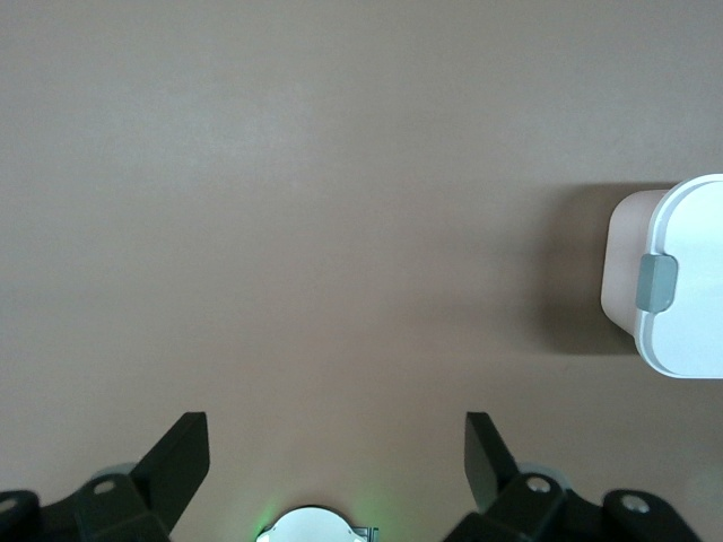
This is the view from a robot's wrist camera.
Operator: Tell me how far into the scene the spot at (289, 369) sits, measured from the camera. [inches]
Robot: About 26.5 inches.
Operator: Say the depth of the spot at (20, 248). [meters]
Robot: The spot at (20, 248) sits about 0.652 meters away.
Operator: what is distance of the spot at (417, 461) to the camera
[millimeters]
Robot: Close to 697 millimeters.
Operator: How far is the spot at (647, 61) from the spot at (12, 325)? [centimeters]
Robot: My estimate is 99.6 centimeters.
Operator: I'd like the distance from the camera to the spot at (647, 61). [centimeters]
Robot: Looks like 57.3 centimeters.
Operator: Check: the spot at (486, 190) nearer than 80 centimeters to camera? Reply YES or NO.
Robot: YES
